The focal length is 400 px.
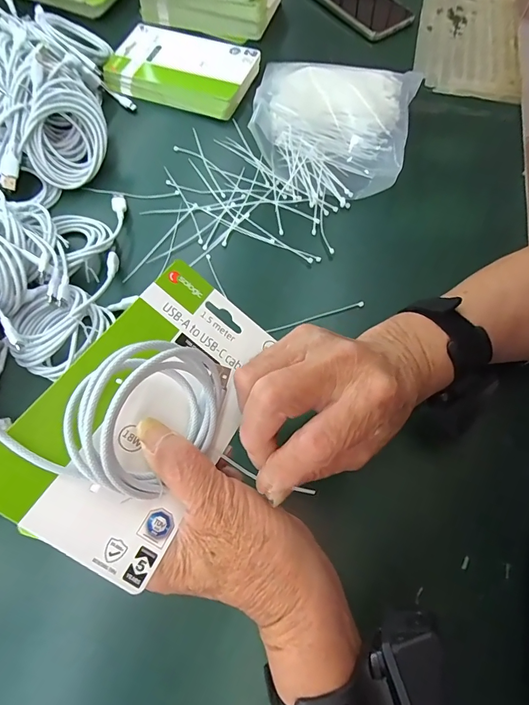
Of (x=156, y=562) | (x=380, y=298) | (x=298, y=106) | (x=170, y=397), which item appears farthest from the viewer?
(x=298, y=106)

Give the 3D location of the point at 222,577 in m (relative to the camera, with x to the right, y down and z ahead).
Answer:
(-0.022, 0.116, 0.205)

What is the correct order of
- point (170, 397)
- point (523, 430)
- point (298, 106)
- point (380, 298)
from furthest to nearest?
1. point (298, 106)
2. point (380, 298)
3. point (523, 430)
4. point (170, 397)

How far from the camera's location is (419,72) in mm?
500

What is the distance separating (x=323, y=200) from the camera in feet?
1.44

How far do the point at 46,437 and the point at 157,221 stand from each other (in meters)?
0.31

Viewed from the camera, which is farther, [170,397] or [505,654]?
[505,654]

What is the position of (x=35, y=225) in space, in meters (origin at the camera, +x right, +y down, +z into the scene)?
(-0.226, -0.125, 0.404)

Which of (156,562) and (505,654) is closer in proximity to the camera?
(156,562)

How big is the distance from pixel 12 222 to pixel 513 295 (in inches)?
16.81

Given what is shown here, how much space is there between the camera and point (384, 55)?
0.55m

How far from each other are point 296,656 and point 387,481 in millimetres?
201

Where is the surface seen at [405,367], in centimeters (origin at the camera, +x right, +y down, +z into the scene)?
(9.2, 1.0, 26.1)

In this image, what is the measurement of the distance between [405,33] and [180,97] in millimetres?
311

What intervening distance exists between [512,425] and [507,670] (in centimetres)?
17.9

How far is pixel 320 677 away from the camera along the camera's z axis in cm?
19.9

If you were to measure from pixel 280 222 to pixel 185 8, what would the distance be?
0.35m

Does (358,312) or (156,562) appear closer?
(156,562)

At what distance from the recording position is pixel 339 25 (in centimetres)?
56.1

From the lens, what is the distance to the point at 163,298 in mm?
264

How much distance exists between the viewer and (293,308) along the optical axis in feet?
1.30

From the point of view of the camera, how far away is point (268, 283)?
1.336 ft

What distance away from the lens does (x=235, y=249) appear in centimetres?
42.4
